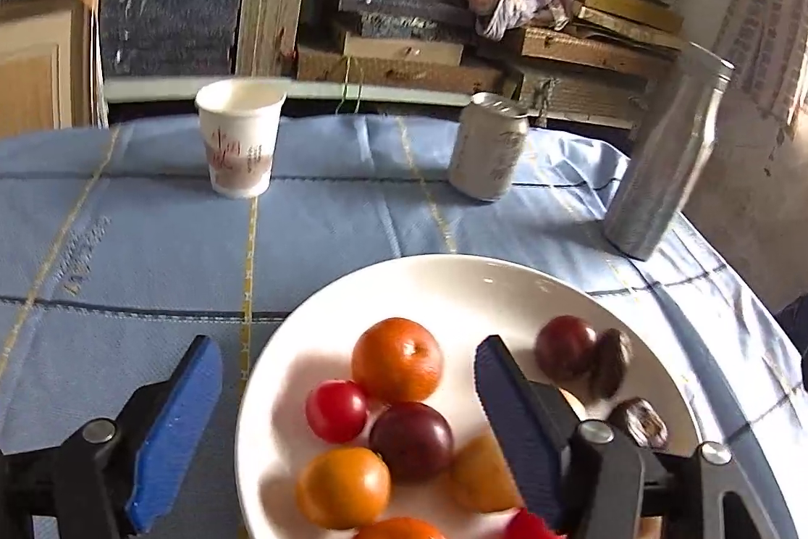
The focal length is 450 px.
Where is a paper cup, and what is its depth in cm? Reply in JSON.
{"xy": [241, 145], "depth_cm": 33.5}
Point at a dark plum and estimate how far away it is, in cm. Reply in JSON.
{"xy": [412, 441], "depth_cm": 17.2}
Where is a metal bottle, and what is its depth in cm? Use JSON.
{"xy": [665, 159], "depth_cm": 31.8}
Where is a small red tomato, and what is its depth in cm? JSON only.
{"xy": [337, 411], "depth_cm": 18.7}
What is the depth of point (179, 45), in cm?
106.4
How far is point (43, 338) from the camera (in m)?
0.225
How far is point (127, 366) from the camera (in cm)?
22.4
